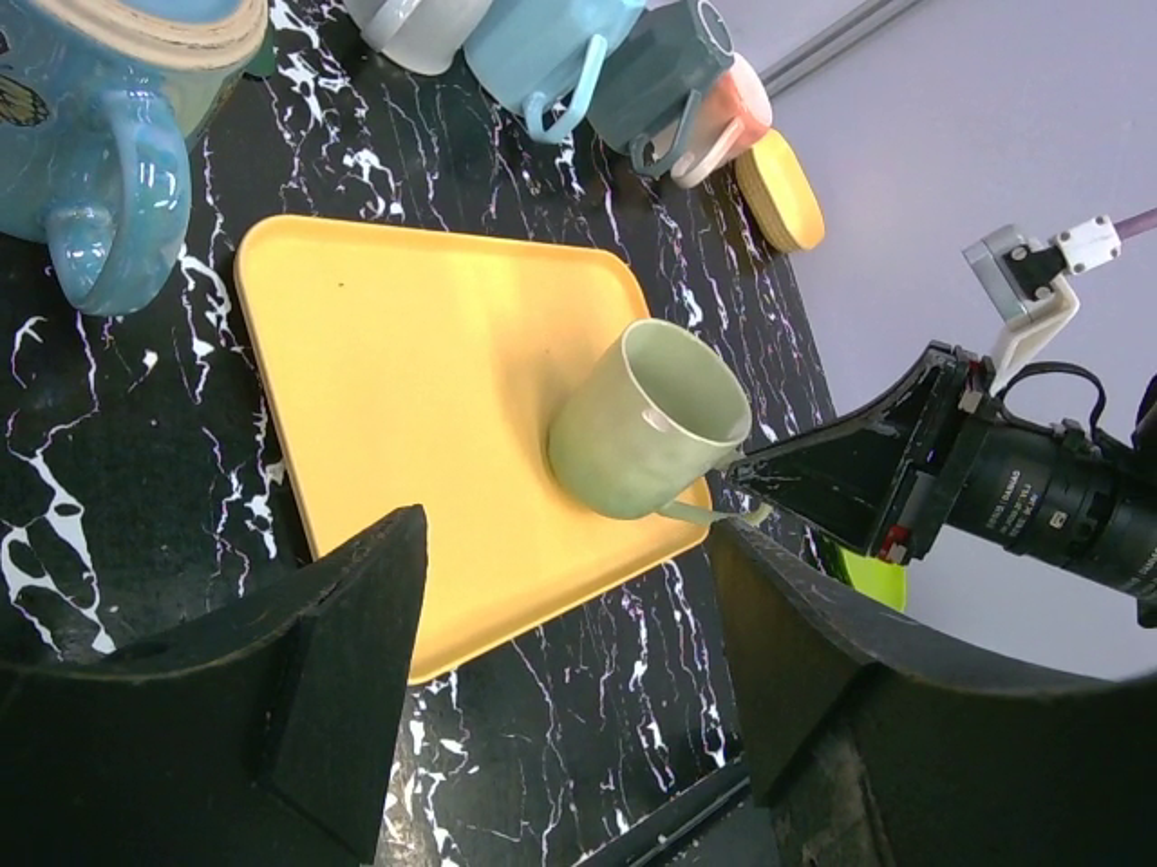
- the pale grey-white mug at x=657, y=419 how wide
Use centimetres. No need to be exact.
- 10 cm
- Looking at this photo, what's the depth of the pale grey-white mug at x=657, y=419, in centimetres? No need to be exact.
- 36 cm
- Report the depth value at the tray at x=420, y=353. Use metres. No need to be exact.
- 0.37 m
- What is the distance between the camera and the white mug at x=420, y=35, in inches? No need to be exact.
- 16 in
